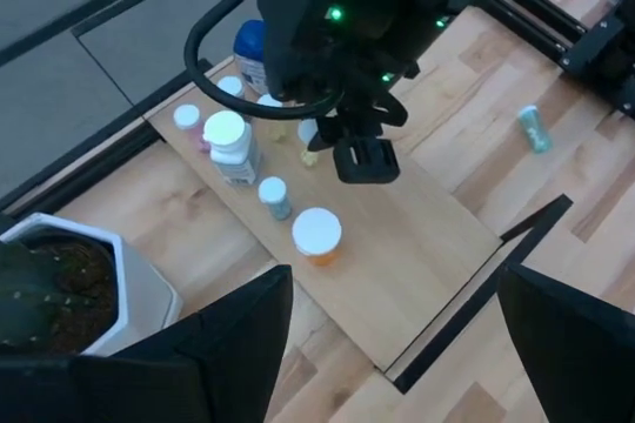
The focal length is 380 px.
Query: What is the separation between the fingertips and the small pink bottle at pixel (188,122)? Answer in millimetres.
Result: 360 millimetres.
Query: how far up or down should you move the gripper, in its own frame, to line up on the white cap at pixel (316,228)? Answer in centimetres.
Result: 7.8 centimetres down.
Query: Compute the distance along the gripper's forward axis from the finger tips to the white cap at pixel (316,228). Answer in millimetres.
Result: 235 millimetres.
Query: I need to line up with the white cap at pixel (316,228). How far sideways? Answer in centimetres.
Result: 5.3 centimetres left.
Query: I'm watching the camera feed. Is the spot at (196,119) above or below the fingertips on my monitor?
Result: Above.
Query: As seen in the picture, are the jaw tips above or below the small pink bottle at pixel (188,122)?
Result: Below.
